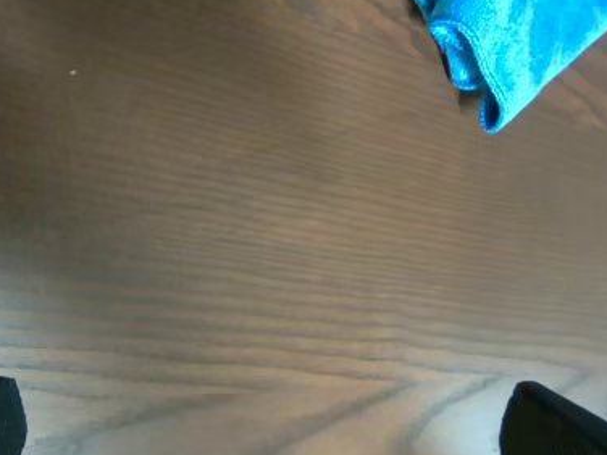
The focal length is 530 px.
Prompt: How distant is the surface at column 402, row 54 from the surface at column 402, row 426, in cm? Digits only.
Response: 20.9

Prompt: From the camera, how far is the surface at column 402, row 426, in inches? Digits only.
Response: 12.2

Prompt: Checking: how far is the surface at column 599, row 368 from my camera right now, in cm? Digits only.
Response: 42.6

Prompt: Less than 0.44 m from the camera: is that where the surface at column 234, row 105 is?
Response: Yep

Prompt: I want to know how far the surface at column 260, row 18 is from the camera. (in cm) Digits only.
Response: 23.2

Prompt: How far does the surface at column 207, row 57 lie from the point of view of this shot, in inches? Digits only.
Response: 8.7

